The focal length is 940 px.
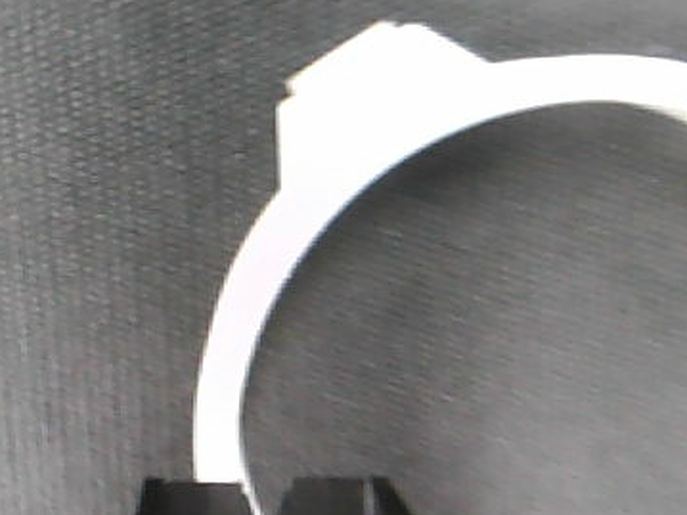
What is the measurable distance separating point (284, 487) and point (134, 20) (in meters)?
0.083

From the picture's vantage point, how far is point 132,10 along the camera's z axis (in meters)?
0.148

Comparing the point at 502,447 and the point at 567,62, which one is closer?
the point at 567,62

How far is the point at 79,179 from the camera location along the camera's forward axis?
15.2 centimetres

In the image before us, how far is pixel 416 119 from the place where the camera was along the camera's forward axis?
0.138 meters

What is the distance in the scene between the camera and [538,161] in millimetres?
159

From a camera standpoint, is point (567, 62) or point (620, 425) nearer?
point (567, 62)

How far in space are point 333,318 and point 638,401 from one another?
0.179 ft

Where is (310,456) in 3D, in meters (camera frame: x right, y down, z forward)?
(-0.006, 0.035, 0.166)

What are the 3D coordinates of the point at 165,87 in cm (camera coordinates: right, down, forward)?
(-2.8, -2.7, 15.1)

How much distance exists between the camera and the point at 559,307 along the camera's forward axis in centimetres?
16.4

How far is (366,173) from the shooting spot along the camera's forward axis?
136mm

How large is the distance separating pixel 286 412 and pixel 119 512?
35 millimetres

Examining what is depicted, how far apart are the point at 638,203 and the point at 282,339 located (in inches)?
2.47

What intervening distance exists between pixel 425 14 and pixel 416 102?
14 mm

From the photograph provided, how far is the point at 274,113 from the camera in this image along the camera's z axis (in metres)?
0.153

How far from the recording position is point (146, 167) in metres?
0.153

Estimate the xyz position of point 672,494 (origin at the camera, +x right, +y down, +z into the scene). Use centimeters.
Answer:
(5.8, 4.2, 17.2)

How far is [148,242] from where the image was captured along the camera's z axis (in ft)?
0.510

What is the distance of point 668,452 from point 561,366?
25 millimetres
